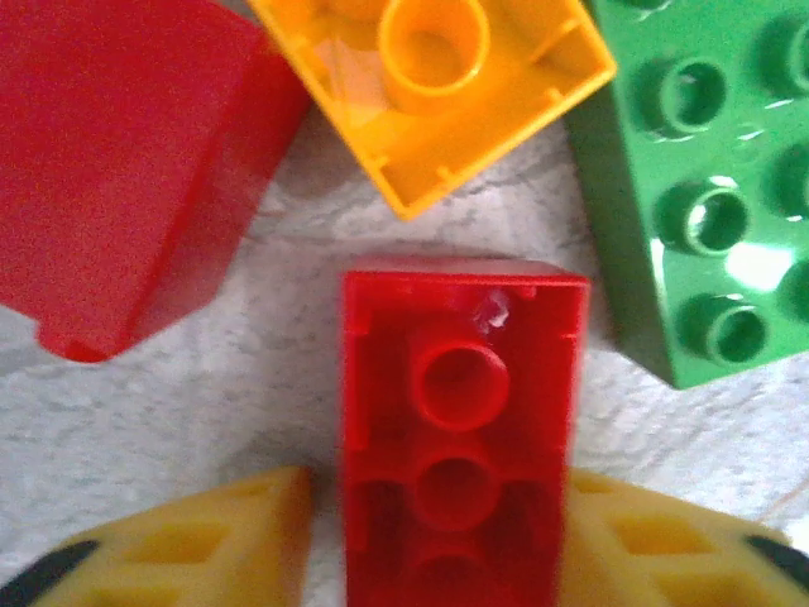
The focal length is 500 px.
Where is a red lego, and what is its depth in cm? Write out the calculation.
Location: (425, 492)
Endpoints: (344, 433), (568, 433)
Span in the image = 568 - 344 = 224 px
Actual span ≈ 3.0 cm
Depth = focal length × actual span / span in the image = 500 × 3.0 / 224 = 6.7 cm
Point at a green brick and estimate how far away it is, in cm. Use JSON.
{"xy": [692, 146], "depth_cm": 6.5}
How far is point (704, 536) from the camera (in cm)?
6.3
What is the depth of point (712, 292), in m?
0.07
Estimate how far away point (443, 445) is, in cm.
6.8
